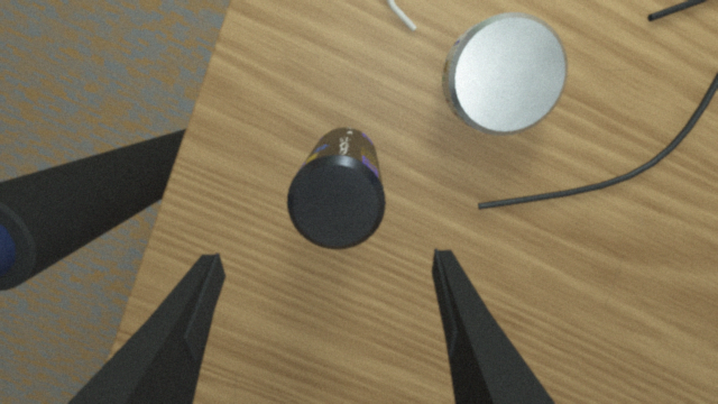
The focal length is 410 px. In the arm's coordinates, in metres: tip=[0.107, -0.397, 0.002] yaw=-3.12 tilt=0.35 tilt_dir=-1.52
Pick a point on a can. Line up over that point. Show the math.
Can: pixel (338, 191)
Spot straight below the gripper: (341, 188)
Gap right in the image ≈ -0.002 m
Gap up in the image ≈ -0.001 m
Image right, in the arm's axes = (cos(yaw), sin(yaw)) = (cos(-3.12), sin(-3.12)) = (-1.000, -0.022)
Image up, in the arm's axes = (-sin(yaw), cos(yaw)) = (0.022, -1.000)
Move = gap right × image right + gap up × image up = -0.002 × (-1.000, -0.022) + (-0.001) × (0.022, -1.000) = (0.002, 0.001) m
New position = tip + move = (0.107, -0.397) + (0.002, 0.001) = (0.109, -0.396) m
Length of the move = √(0.002² + 0.001²) = 0.002 m
Lined up before moving (within 0.02 m)? 0.002 < 0.02, so yes
